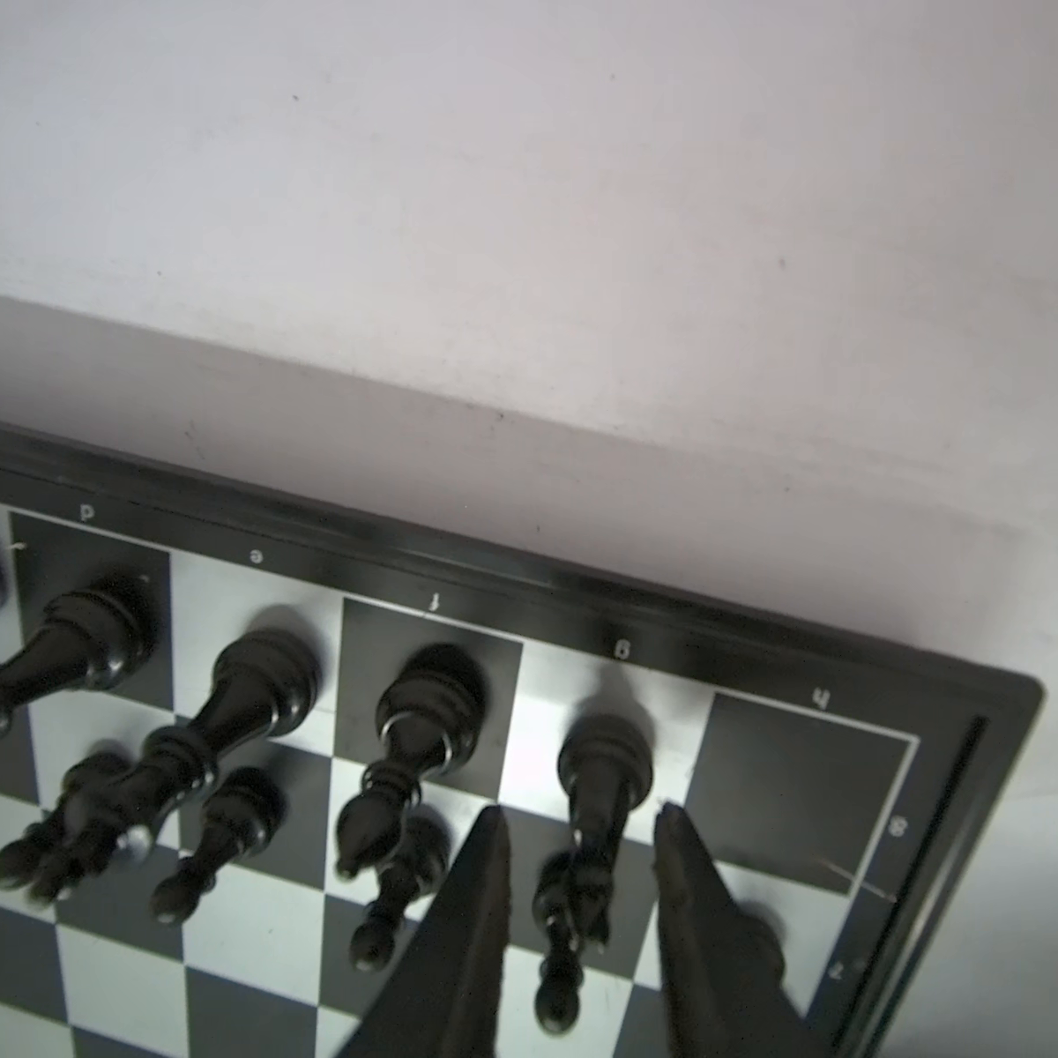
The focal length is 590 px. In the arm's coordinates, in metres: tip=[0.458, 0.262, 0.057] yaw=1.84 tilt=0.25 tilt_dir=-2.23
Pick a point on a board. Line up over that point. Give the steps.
Board: pixel (969, 733)
Where the gripper would land: (569, 839)
Gap right in the picture ~ 0.067 m
Gap up in the picture ~ 0.011 m
Picture right, in the arm's axes = (cos(yaw), sin(yaw)) = (cos(1.84), sin(1.84)) = (-0.266, 0.964)
Picture up, in the arm's axes = (-sin(yaw), cos(yaw)) = (-0.964, -0.266)
Move = gap right * picture right + gap up * picture up = 0.067 * (-0.266, 0.964) + 0.011 * (-0.964, -0.266) = (-0.028, 0.062) m
New position = tip + move = (0.458, 0.262) + (-0.028, 0.062) = (0.430, 0.324) m
Distance to move = sqrt((-0.028)**2 + 0.062**2) = 0.068 m
Lined up before the move (within 0.02 m)? 0.068 >= 0.02, so no
